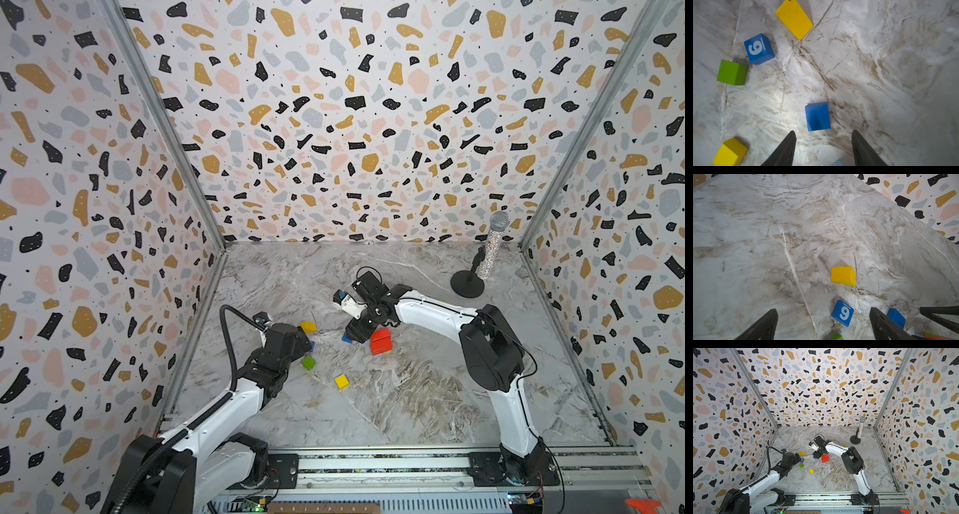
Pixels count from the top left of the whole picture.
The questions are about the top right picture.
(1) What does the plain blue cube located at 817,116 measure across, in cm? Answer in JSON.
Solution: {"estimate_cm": 3.0}
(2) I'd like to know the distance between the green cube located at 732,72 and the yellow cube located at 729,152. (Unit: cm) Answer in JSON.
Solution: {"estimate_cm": 10.3}
